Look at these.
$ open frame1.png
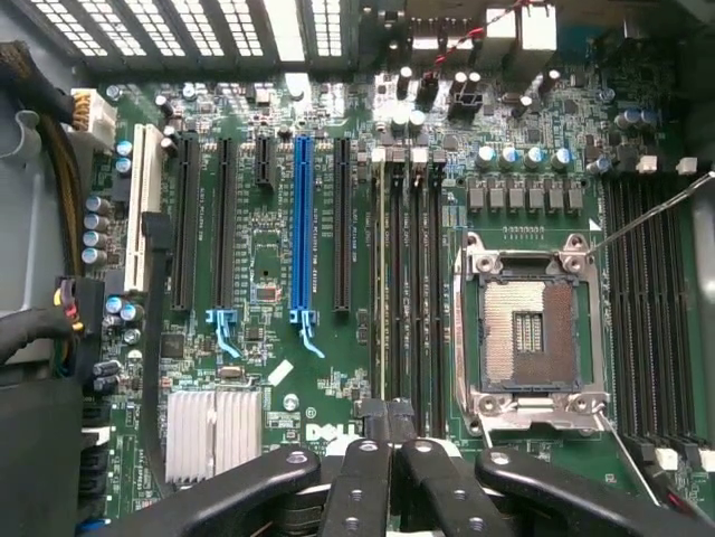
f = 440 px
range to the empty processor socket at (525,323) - 225 millimeters.
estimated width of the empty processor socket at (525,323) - 48 millimeters.
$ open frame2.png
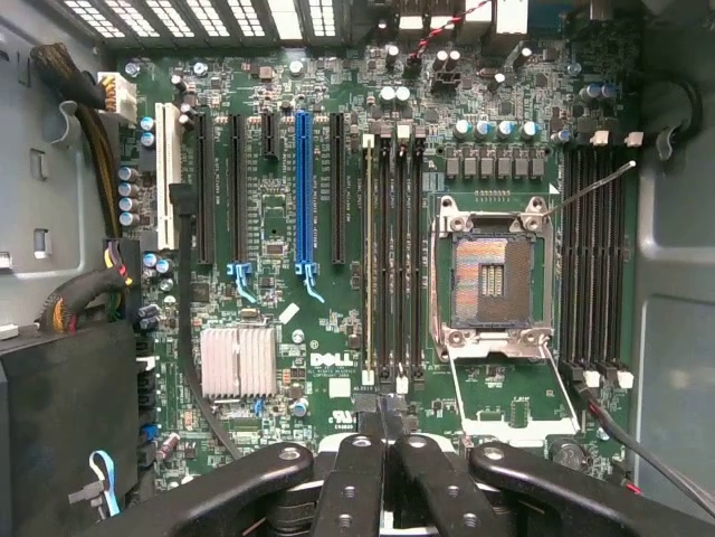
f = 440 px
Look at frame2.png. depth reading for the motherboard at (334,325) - 278 millimeters.
